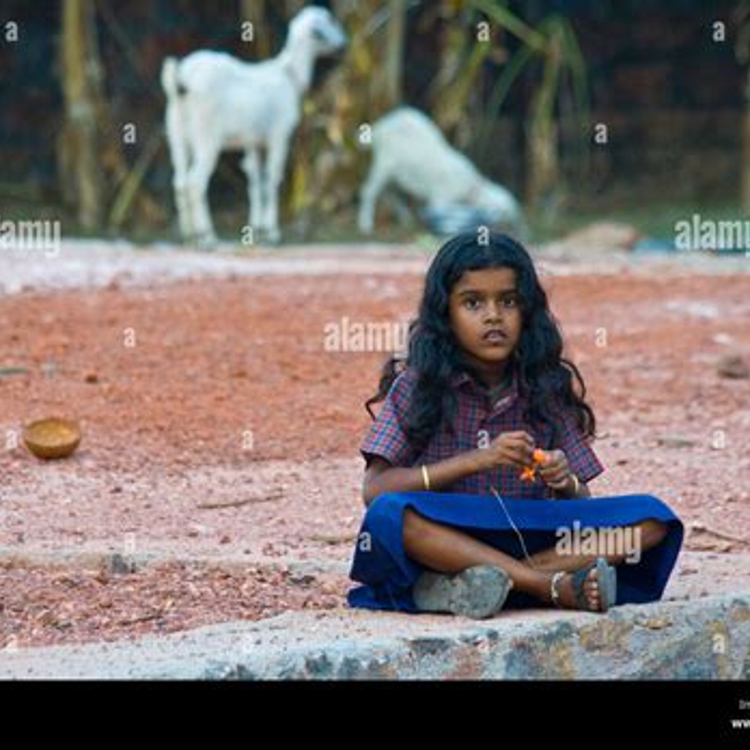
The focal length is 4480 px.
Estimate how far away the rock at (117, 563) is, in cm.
1174.2
